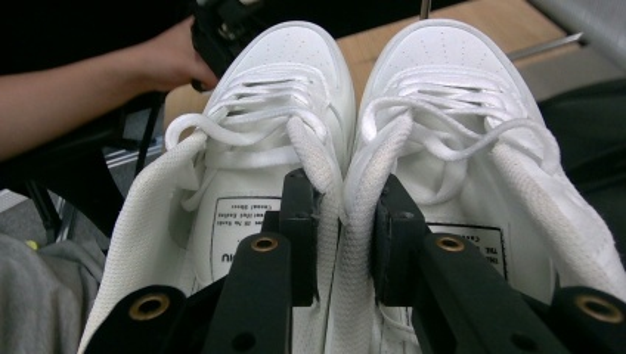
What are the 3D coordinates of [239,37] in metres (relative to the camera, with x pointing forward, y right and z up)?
(0.342, -0.077, 0.149)

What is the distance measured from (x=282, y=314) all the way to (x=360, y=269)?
41 mm

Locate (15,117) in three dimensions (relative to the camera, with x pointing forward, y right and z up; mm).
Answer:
(367, -341, 68)

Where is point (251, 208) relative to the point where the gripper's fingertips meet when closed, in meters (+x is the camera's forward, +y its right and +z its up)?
(0.031, -0.036, -0.008)

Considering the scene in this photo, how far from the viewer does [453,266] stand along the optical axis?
6.5 centimetres

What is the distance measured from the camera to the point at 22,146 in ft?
1.284

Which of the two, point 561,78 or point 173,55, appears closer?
point 173,55

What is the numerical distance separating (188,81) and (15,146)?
22.6cm

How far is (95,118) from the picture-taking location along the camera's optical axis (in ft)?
1.354

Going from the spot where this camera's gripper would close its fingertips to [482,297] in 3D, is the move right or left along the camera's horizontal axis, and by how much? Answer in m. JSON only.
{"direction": "right", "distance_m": 0.021}

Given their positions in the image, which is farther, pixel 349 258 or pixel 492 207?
pixel 492 207

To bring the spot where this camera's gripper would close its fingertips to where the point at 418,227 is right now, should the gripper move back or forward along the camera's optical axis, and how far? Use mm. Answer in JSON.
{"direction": "back", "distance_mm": 36}

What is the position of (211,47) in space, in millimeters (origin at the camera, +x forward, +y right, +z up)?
(325, -102, 131)

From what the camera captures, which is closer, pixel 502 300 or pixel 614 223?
pixel 502 300

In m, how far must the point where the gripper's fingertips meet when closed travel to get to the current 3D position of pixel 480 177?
0.056

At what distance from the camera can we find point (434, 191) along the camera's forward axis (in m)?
0.130

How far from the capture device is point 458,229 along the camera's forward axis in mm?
122

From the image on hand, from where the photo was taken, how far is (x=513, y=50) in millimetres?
449

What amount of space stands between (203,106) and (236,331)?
504 mm

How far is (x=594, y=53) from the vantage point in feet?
1.368

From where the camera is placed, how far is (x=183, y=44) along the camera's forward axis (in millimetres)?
352

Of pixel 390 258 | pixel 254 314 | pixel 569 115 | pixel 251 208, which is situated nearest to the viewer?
pixel 254 314

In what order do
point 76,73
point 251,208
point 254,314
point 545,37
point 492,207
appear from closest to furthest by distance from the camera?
point 254,314, point 492,207, point 251,208, point 76,73, point 545,37

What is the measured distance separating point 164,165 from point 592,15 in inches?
21.60

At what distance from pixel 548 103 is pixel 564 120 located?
0.025 meters

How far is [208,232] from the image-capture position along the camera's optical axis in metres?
0.151

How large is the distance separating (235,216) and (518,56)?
467 mm
